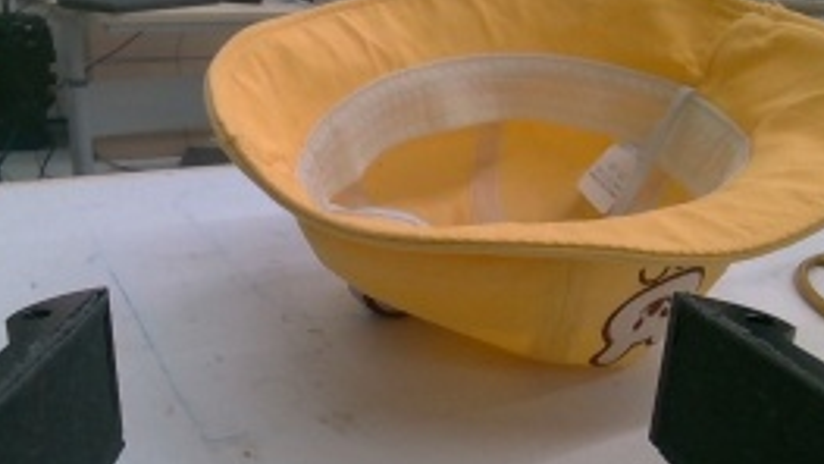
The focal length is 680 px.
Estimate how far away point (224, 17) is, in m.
1.43
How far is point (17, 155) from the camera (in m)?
2.44
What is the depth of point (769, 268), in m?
0.36
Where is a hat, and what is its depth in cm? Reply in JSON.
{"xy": [543, 130], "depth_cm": 31.5}
